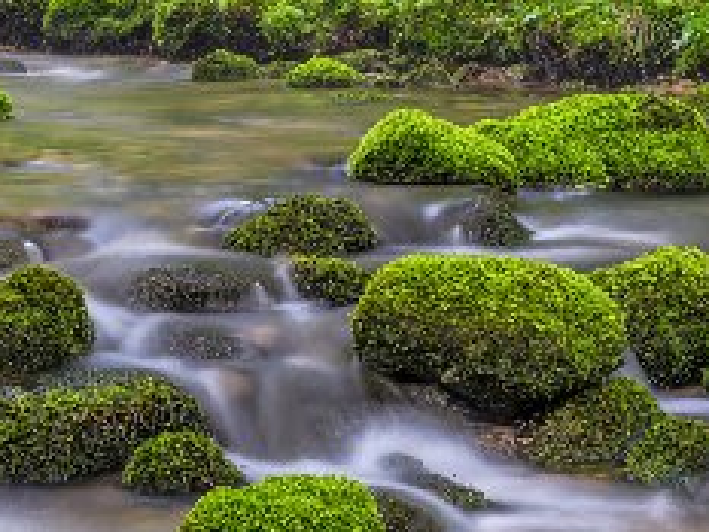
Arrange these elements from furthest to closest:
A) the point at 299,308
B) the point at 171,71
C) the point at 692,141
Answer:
the point at 171,71, the point at 692,141, the point at 299,308

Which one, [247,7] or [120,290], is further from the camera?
[247,7]

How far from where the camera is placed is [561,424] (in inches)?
260

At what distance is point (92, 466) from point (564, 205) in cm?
505

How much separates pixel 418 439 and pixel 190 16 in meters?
15.1

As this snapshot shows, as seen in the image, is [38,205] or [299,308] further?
[38,205]

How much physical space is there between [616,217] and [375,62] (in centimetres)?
938

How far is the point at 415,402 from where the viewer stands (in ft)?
22.3

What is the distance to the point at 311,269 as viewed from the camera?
7.95m

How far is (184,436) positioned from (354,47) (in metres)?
14.5

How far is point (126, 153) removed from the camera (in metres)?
12.2

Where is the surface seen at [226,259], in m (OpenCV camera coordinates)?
(-0.67, -0.03, 8.31)

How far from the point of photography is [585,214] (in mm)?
10075

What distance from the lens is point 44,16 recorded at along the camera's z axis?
2315 centimetres

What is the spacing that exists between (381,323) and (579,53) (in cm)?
1079

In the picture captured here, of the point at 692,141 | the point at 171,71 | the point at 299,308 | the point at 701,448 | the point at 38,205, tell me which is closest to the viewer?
the point at 701,448

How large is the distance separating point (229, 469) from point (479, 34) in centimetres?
1282

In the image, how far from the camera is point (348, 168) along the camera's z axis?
11.1 meters

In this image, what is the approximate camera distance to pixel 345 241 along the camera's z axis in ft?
29.1

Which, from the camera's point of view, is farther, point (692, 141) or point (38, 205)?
point (692, 141)

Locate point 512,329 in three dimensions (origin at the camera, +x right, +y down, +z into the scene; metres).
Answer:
(0.65, 0.26, 6.63)

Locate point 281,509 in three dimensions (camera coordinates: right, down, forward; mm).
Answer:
(-230, 764, 5010)

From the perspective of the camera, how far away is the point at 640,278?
298 inches
